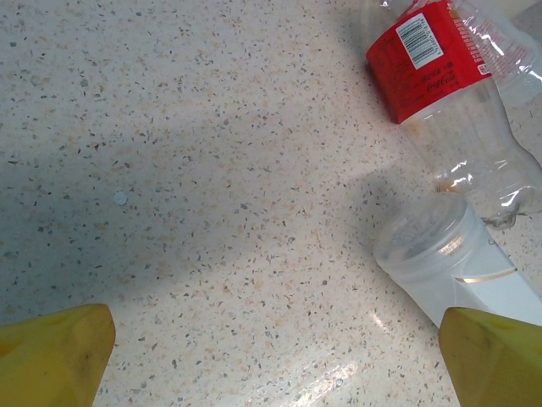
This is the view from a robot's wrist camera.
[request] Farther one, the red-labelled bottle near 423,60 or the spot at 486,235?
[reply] the red-labelled bottle near 423,60
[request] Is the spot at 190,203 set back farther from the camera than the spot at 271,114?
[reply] no
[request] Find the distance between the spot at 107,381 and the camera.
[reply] 16.0 cm
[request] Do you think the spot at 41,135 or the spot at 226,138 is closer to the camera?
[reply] the spot at 41,135
